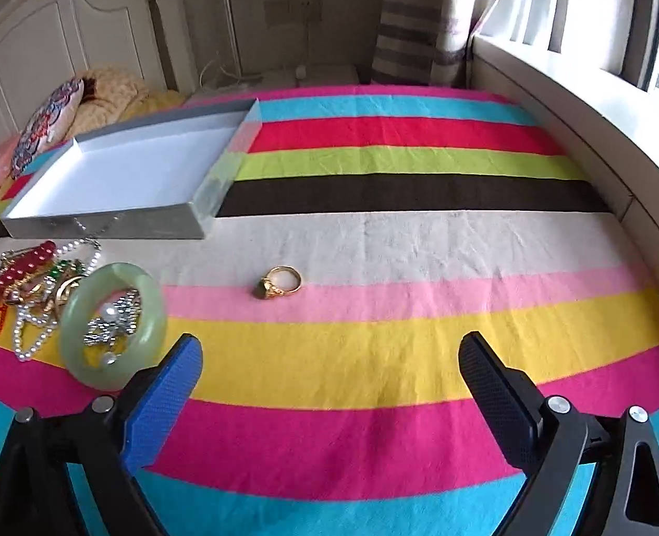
How far is the spot at column 132, row 192 located from the spot at column 89, row 298 in centimetres? Return JSON.
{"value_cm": 12.9}
Looking at this photo, what's the depth of the spot at column 89, row 298 in centimetres? Return JSON.
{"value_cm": 15.8}
what depth is the spot at column 170, row 316 at
Answer in centimetres. Return JSON.
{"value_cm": 16.9}
Work out whether the spot at column 545, row 284 or the spot at column 144, row 137 is the more distant one. Return JSON.
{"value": "spot at column 144, row 137"}
